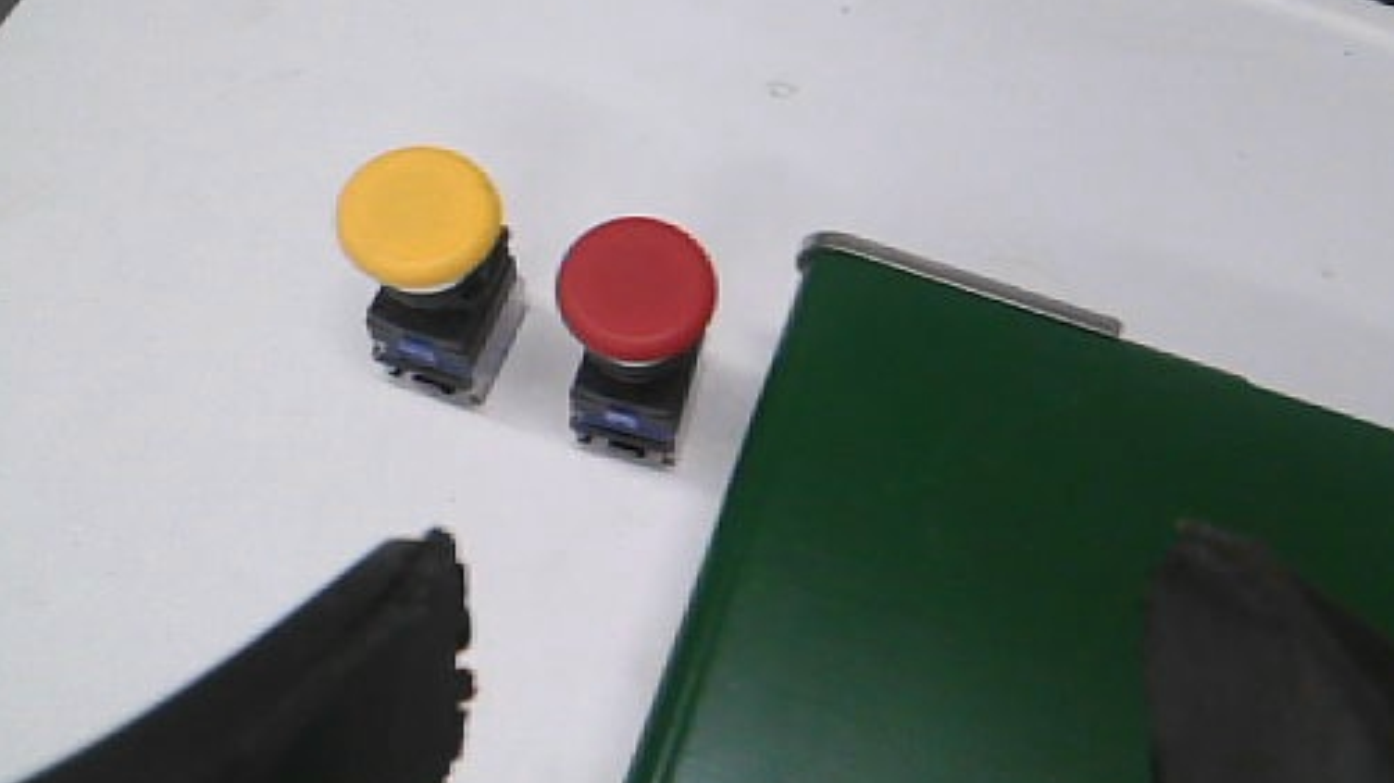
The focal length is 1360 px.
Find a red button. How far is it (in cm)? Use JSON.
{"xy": [634, 281], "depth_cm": 32.4}
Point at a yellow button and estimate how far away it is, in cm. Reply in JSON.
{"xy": [417, 217], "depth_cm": 32.6}
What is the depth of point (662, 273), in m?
0.326
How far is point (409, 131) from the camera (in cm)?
42.4
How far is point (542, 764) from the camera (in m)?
0.344
